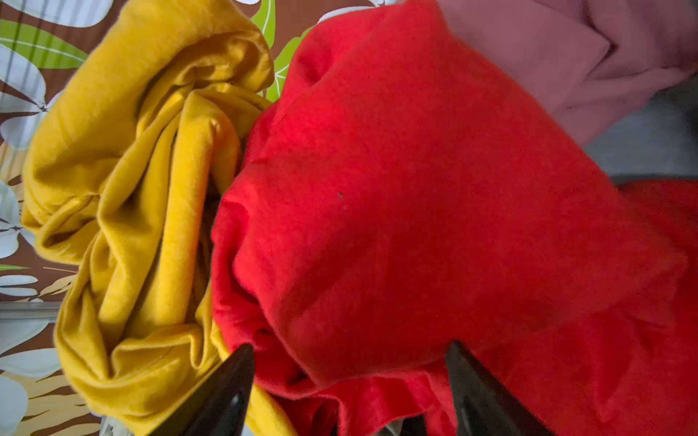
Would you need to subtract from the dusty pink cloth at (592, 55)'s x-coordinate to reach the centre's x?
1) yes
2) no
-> 1
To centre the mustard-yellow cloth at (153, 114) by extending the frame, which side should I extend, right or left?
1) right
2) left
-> 2
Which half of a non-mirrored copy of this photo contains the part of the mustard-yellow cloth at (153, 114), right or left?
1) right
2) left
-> 2
